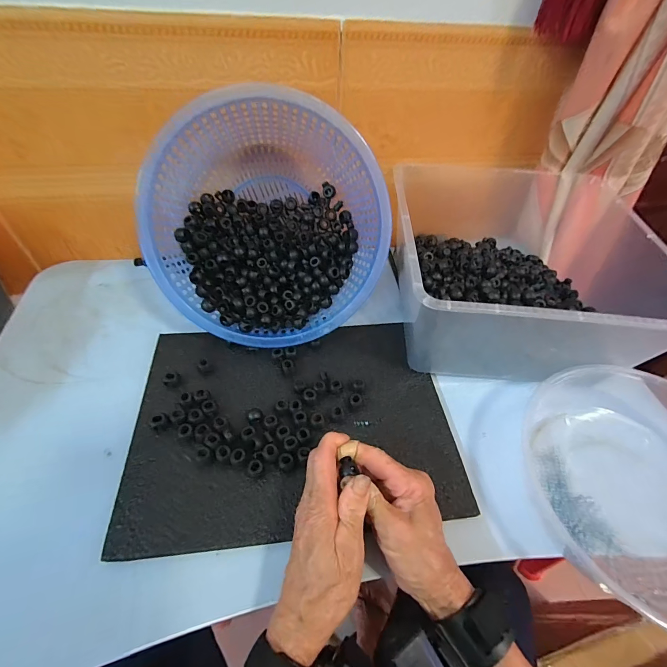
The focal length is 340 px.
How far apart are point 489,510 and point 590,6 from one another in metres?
0.537

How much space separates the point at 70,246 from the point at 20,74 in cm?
21.9

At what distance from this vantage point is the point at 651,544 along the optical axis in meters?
0.323

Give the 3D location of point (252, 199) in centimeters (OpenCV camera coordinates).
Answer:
(-11.1, -18.4, 47.3)

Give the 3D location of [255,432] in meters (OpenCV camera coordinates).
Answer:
(-0.081, 0.103, 0.357)

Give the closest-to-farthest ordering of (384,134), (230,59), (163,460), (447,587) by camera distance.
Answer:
(447,587) → (163,460) → (230,59) → (384,134)

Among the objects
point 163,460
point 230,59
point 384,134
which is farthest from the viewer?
point 384,134

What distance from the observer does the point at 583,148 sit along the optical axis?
1.551 ft

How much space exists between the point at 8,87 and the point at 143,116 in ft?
0.437

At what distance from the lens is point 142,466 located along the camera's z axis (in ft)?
1.108

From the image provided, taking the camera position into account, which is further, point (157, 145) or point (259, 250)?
point (259, 250)

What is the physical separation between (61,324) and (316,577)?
429mm

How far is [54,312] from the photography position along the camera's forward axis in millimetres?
448

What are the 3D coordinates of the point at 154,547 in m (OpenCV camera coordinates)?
(-0.155, 0.186, 0.298)

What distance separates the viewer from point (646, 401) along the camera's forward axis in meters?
0.423

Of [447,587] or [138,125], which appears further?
[138,125]

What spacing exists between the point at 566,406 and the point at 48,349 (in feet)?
2.059

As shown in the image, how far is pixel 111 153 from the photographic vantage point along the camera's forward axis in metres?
0.438

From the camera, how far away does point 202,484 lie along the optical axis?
1.078 feet

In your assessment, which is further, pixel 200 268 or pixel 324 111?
pixel 200 268

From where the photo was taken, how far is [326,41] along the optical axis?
1.259ft

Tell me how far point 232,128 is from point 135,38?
118 mm

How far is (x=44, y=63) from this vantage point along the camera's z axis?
36.2 centimetres
